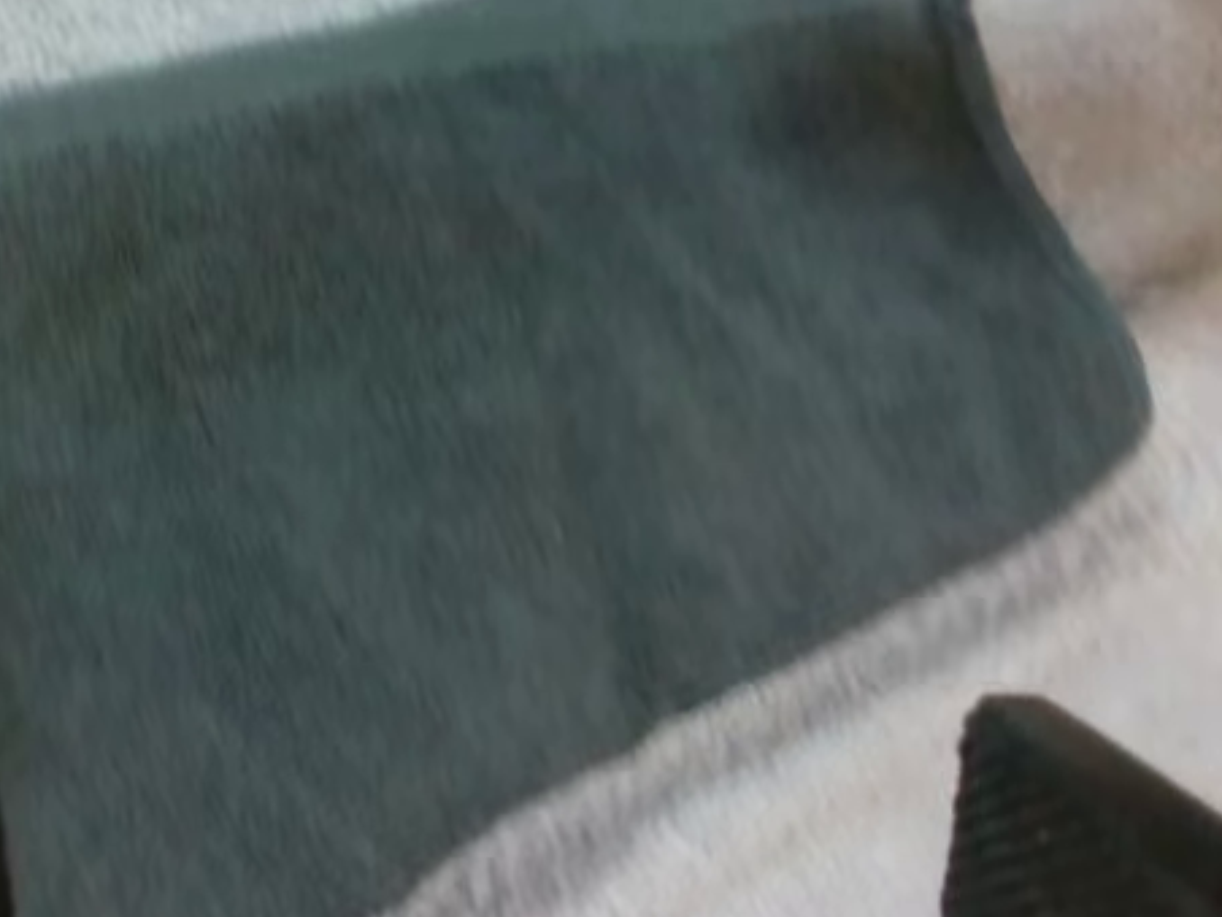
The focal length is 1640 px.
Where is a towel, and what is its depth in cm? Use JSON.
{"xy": [301, 436], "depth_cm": 27.5}
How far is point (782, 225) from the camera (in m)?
0.337
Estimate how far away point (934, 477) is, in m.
0.345
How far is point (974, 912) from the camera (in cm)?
9.6
